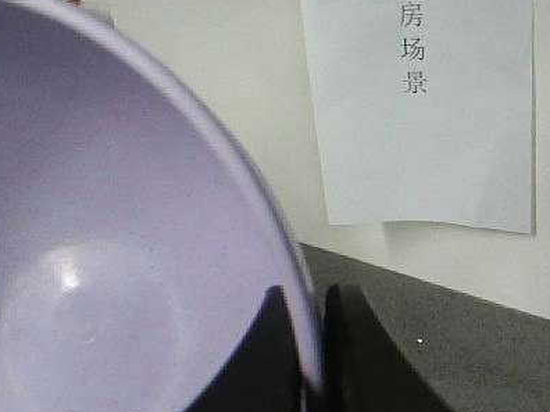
Tell me how far it is between the surface at (539, 404) and the surface at (271, 366).
61.4 cm.

Tell me the distance from the camera to the surface at (36, 236).
18.2 cm.

Which is farther from the spot the photo was taken from, the surface at (531, 9) or the surface at (511, 307)?
The surface at (511, 307).

Tell me the distance from the camera to the surface at (539, 404).
63.0 cm.

Is the surface at (113, 164) less than 10 cm out from the lens?
No.

Between the surface at (29, 136) and the surface at (113, 164), how far is it?
2.0 cm.

how far away is the surface at (271, 366) from the camera in this shot
8.9 cm.

